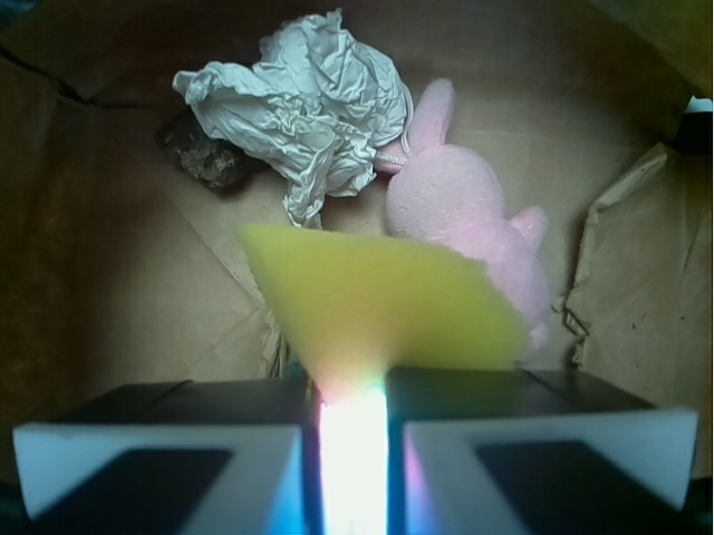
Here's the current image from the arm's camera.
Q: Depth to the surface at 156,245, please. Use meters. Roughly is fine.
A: 0.14 meters
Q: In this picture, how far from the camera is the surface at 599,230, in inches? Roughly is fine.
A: 5 inches
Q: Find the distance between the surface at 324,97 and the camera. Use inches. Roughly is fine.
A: 4 inches
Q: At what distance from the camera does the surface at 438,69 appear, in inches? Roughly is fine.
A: 5 inches
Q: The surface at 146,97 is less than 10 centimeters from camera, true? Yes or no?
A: no
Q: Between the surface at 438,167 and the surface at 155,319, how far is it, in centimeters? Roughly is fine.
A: 12 centimeters
